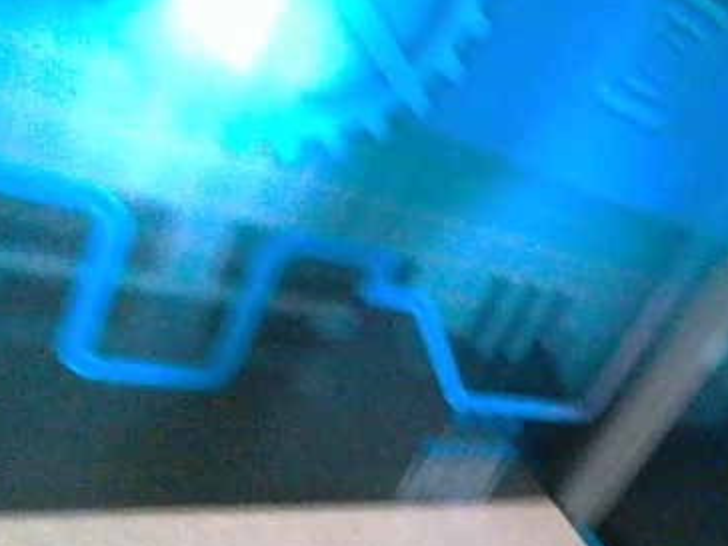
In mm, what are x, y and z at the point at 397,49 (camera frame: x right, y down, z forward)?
(25, -158, 564)

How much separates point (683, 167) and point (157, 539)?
597 mm

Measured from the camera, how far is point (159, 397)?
641mm

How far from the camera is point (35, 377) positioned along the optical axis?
58.7cm

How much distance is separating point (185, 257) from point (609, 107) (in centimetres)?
37.5

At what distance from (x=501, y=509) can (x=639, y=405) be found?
0.702 feet

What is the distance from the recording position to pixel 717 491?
84.5cm

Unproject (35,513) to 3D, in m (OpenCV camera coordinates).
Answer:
(-0.265, 0.195, 0.650)

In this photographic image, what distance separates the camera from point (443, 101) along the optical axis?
0.602 m

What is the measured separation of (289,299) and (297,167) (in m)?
0.116

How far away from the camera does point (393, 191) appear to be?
2.061 feet

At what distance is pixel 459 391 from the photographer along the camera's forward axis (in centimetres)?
78.9

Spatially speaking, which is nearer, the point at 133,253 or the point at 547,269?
the point at 133,253

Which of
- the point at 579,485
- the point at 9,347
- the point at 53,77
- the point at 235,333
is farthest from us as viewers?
the point at 579,485

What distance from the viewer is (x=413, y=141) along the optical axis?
2.000ft

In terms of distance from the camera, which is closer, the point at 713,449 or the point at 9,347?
the point at 9,347

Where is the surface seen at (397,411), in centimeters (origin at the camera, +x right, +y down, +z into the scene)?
(3.3, 13.7, 76.7)

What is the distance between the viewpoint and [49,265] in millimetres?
548

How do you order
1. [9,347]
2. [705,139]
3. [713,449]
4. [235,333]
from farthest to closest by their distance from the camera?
[713,449]
[705,139]
[235,333]
[9,347]

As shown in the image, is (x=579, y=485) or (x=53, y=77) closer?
(x=53, y=77)

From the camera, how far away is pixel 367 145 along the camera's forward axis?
59.6 centimetres

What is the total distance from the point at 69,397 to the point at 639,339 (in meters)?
0.599

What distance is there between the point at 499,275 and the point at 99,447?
373 millimetres
